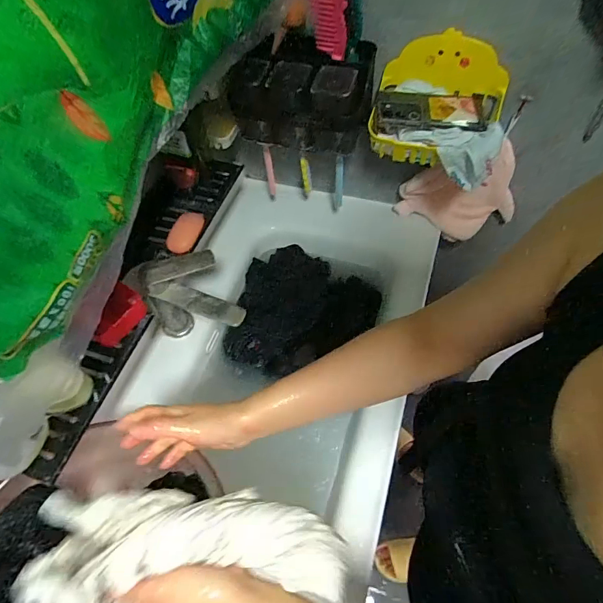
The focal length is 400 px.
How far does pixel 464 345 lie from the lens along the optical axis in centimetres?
40.7

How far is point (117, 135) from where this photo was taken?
0.395 metres

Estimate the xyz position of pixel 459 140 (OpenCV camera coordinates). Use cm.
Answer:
(23.7, -24.1, 60.2)

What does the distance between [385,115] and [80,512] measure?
2.080 ft

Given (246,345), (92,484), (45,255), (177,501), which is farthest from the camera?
(246,345)

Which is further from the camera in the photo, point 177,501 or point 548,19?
point 548,19

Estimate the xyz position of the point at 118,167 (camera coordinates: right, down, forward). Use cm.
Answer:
(-18.2, -13.3, 39.9)

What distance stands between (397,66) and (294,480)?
68.3cm

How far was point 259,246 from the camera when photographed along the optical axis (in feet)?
2.957

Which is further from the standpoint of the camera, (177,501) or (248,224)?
(248,224)

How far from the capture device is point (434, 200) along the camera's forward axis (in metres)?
0.792

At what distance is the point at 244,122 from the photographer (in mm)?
706

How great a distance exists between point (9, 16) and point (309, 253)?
65.7cm

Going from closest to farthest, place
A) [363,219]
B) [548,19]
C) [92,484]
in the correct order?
1. [548,19]
2. [92,484]
3. [363,219]

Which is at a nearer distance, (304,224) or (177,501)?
(177,501)

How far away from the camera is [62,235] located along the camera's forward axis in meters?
0.342

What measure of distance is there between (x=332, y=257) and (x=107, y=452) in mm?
557

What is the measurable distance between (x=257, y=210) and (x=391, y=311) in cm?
37.6

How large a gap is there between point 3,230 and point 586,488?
17.43 inches

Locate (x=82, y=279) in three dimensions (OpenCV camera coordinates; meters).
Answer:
(-0.204, -0.021, 0.376)

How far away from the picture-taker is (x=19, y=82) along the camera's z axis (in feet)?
0.993

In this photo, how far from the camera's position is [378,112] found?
0.615 m

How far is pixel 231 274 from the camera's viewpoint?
88.5 cm
